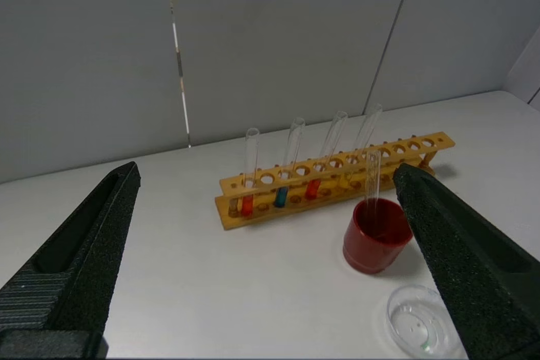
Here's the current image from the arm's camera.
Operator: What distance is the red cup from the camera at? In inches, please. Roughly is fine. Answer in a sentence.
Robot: I'd estimate 18 inches.
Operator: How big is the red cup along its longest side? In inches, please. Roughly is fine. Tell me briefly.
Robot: close to 4 inches
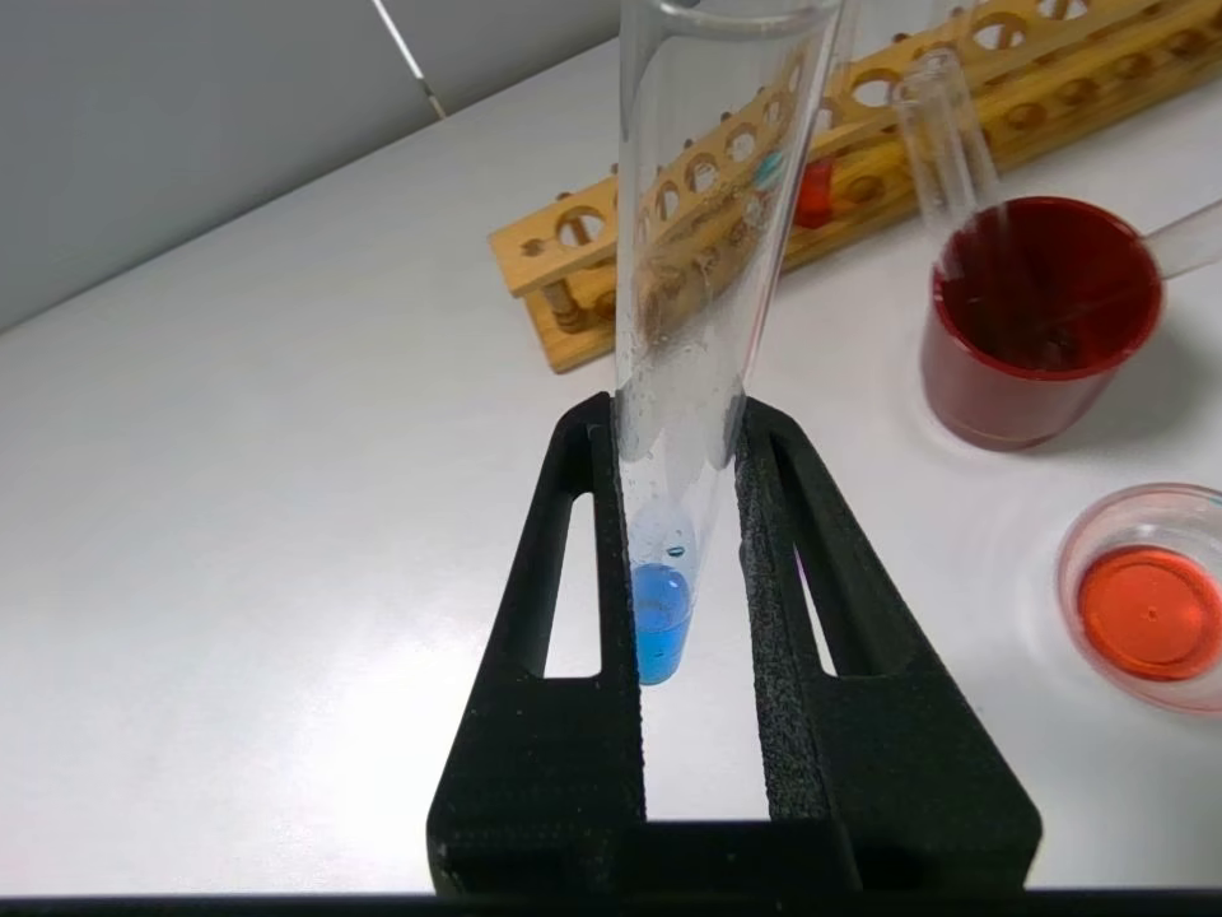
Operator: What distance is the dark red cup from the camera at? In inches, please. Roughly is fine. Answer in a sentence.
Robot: I'd estimate 14 inches.
